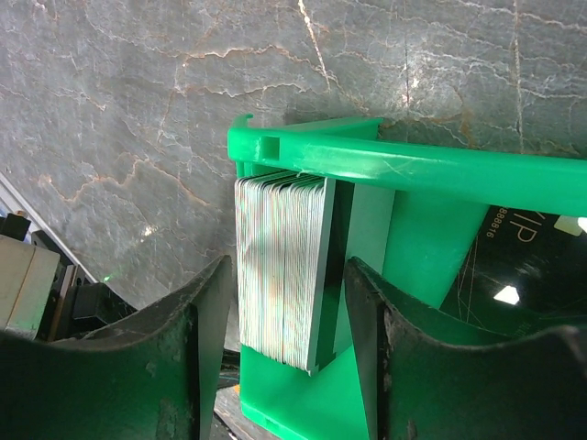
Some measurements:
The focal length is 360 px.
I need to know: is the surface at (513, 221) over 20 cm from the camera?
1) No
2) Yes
1)
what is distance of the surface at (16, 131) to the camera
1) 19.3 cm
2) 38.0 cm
2)
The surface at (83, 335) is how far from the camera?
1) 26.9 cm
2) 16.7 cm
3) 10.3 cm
2)
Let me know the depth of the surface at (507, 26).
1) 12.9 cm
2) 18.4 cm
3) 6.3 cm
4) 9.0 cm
1)
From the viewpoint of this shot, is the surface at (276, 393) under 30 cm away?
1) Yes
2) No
1)
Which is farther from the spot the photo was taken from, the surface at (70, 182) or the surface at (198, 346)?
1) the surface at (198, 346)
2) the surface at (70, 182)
2)
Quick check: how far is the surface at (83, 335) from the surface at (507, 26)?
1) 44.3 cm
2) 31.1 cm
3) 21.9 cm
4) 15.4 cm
3)
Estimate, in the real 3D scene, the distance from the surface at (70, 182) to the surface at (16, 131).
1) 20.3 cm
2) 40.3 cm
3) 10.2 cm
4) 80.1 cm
3)
